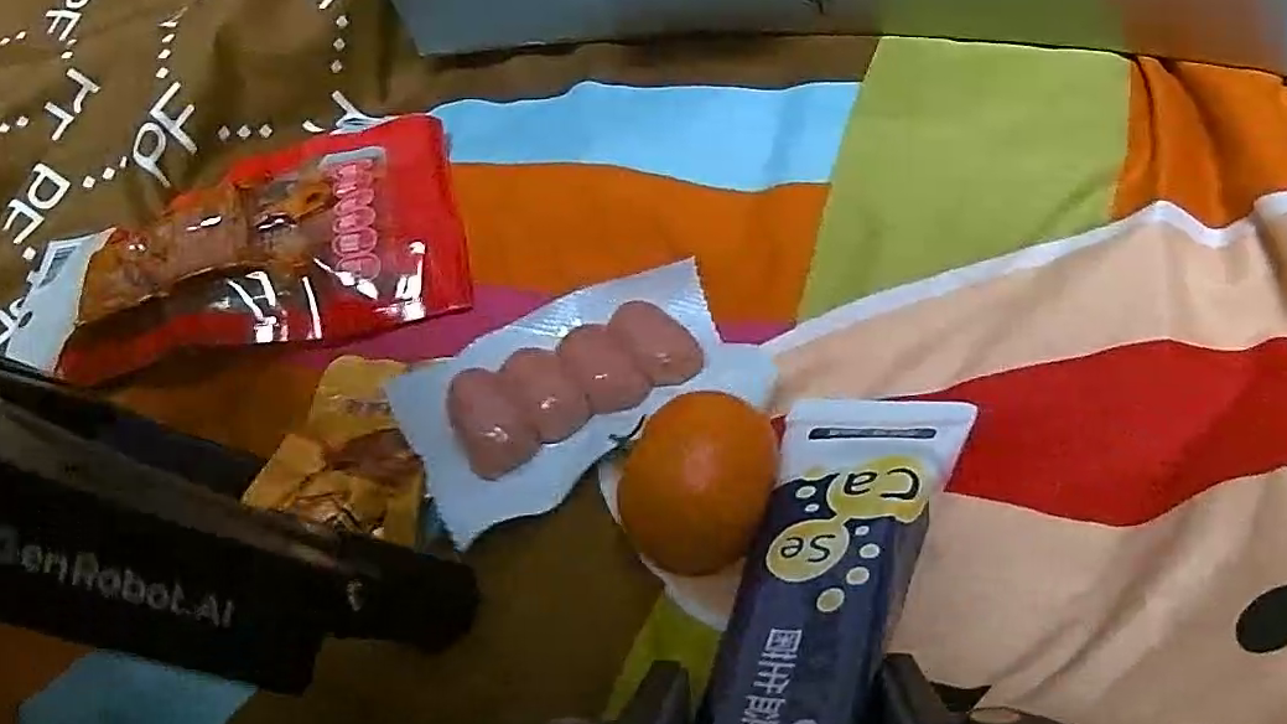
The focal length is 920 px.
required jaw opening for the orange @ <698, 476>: 2.9 cm
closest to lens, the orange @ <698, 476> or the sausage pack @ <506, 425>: The orange
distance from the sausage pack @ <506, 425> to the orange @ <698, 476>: 6.3 cm
